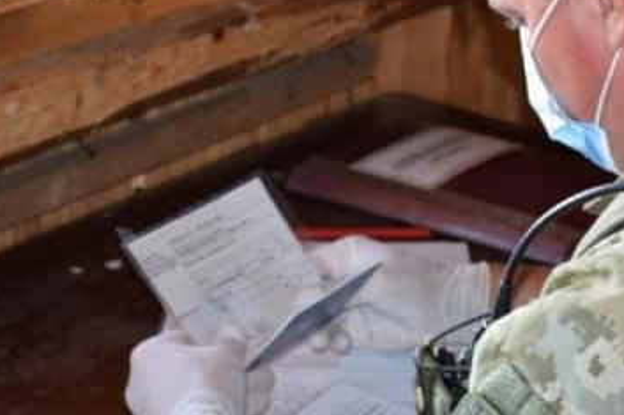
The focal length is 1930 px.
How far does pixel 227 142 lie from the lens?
2353 mm

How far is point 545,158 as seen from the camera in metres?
2.34

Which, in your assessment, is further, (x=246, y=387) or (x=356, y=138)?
(x=356, y=138)

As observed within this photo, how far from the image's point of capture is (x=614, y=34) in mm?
1309

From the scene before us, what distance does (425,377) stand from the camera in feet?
4.64

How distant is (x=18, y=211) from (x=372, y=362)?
1.58 feet

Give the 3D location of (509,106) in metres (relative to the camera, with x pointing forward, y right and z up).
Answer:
(2.78, 0.29, 0.15)

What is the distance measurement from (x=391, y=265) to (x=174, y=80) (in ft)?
1.40

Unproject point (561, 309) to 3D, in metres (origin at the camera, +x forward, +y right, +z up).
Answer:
(1.17, 0.15, -0.06)

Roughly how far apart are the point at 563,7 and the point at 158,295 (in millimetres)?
644

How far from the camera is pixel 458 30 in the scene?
2708 millimetres

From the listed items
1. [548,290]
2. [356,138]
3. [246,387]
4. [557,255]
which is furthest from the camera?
[356,138]

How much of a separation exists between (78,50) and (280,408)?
1.76 feet

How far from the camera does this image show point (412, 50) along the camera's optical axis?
266cm

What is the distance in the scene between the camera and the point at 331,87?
2492 mm

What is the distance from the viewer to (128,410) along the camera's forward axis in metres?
1.74

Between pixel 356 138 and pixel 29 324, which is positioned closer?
pixel 29 324

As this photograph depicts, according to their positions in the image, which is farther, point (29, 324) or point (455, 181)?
point (455, 181)

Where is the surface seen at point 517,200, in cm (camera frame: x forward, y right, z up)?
(220, 24, 1)

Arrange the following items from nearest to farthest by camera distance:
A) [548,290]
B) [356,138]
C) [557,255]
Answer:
1. [548,290]
2. [557,255]
3. [356,138]

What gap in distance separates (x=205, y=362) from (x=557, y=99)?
404 mm

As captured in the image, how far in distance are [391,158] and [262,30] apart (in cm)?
22

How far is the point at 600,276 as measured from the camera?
1.18 metres
